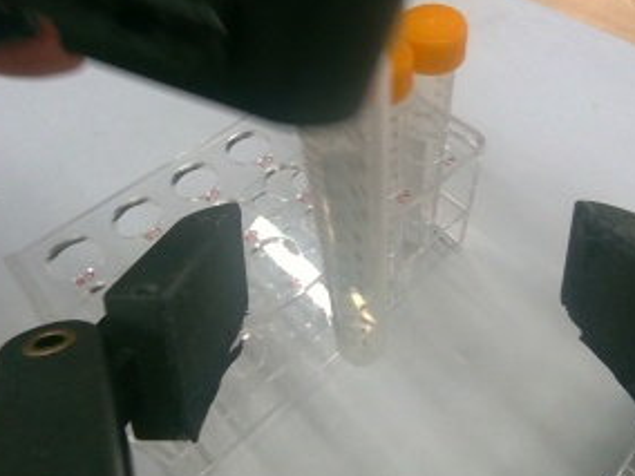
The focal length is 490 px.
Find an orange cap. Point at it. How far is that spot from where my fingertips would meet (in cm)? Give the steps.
Where the fingertips would meet: pixel (409, 267), depth ≈ 11.2 cm
Orange cap: pixel (434, 23), depth ≈ 14.1 cm
Ahead = object depth - fingertip depth = 14.1 - 11.2 = 2.9 cm
Right of the fingertips ≈ 1.0 cm
Down from the fingertips ≈ -6.9 cm
Distance = √(ahead² + right² + down²) = √(2.9² + 1.0² + (-6.9)²) = 7.6 cm
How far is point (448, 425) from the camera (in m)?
0.194
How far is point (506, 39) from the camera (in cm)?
33.5
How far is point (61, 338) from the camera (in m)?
0.067
